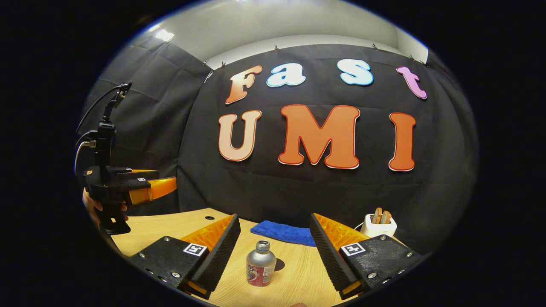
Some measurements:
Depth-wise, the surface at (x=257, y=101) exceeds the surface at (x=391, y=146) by 27.0 cm.
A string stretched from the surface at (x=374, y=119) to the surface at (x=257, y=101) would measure 58.8 cm.
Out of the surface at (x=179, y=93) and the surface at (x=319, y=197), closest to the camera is the surface at (x=319, y=197).
